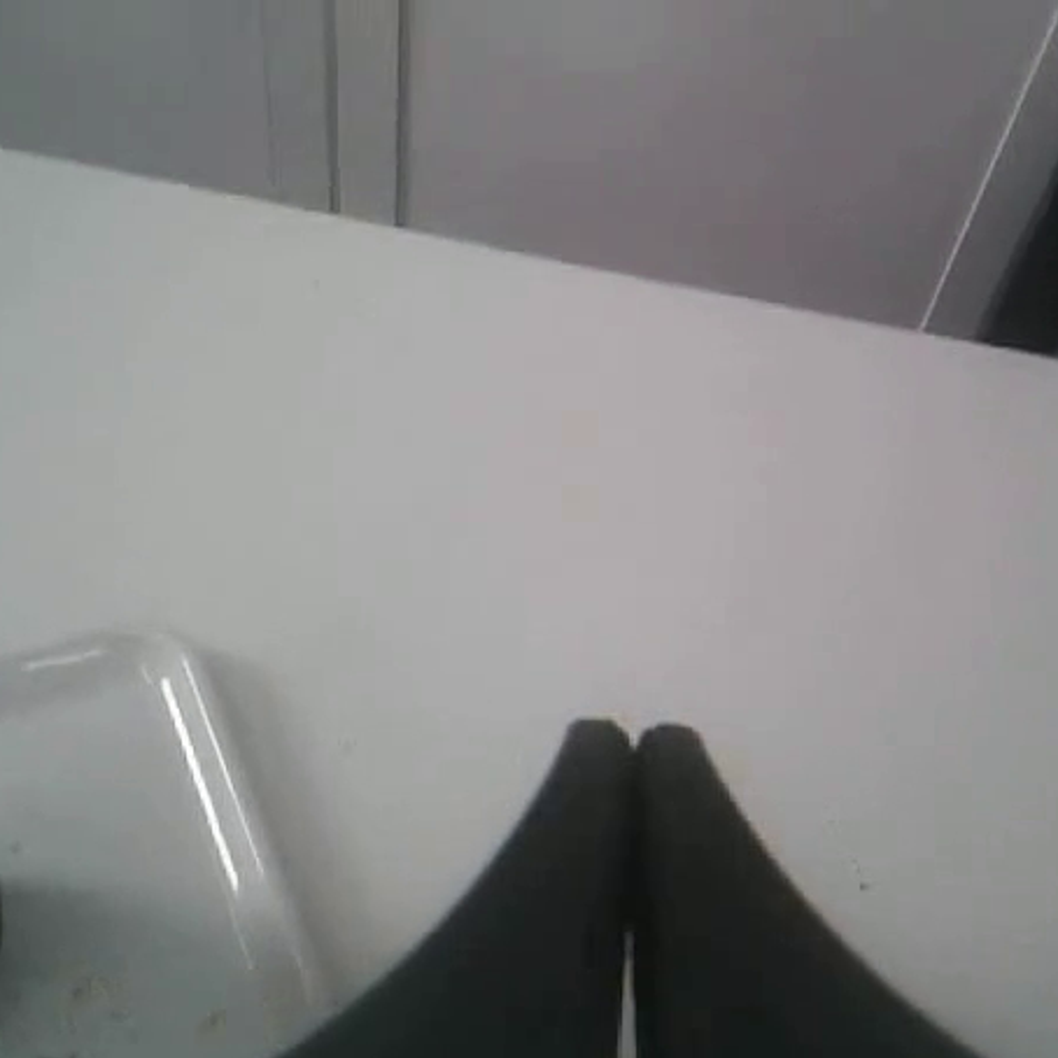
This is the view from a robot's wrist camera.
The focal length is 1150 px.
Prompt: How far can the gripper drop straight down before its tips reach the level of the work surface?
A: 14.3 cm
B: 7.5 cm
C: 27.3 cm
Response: C

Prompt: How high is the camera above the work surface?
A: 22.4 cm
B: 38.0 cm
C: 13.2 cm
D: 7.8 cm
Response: B

